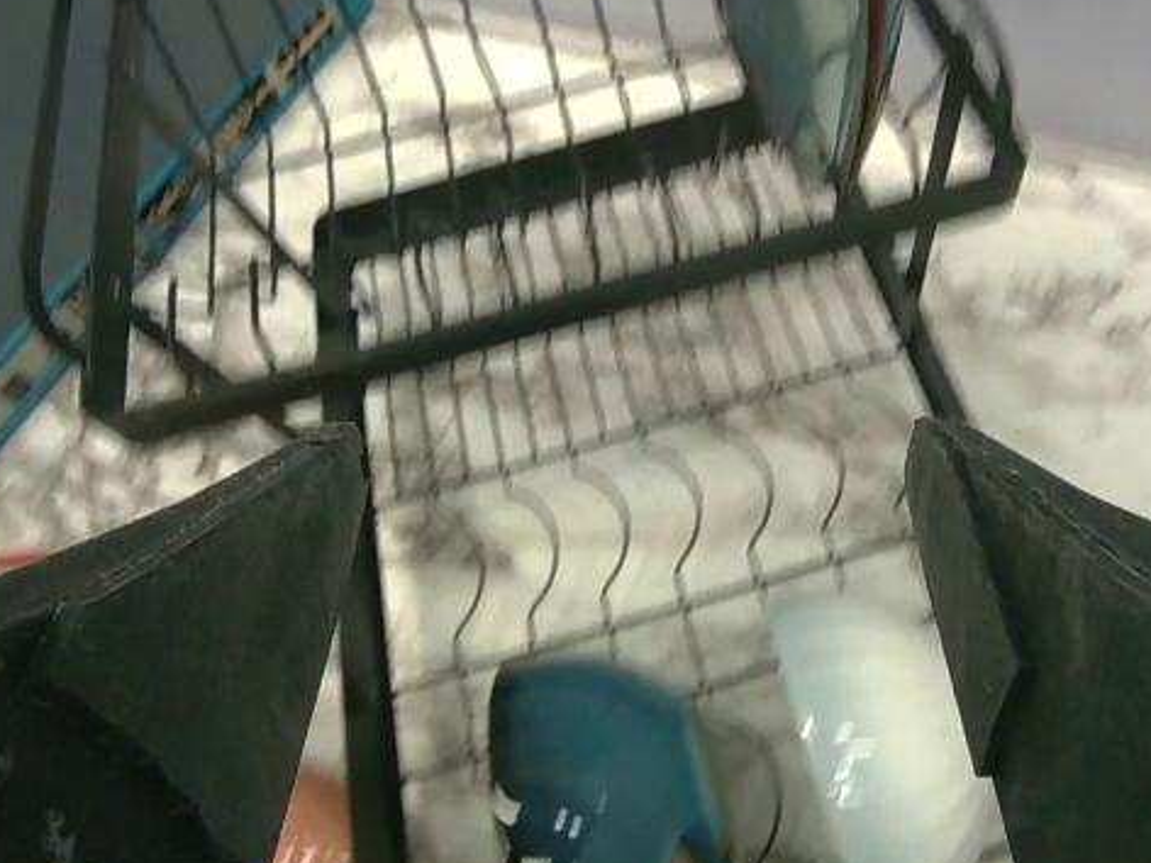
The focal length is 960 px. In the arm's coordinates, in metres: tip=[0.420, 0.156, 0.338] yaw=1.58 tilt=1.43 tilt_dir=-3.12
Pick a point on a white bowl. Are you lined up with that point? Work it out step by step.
White bowl: at (869, 683)
Spot straight below the gripper: (757, 745)
Offset right in the picture ≈ 0.043 m
Offset up in the picture ≈ 0.001 m
Picture right, in the arm's axes = (cos(yaw), sin(yaw)) = (cos(1.58), sin(1.58)) = (-0.009, 1.000)
Picture up, in the arm's axes = (-sin(yaw), cos(yaw)) = (-1.000, -0.009)
Move = offset right × picture right + offset up × picture up = 0.043 × (-0.009, 1.000) + 0.001 × (-1.000, -0.009) = (-0.001, 0.043) m
Goal = tip + move = (0.420, 0.156) + (-0.001, 0.043) = (0.419, 0.199) m
Distance to move = √((-0.001)² + 0.043²) = 0.043 m
Lined up (within 0.02 m)? 0.043 ≥ 0.02, so no
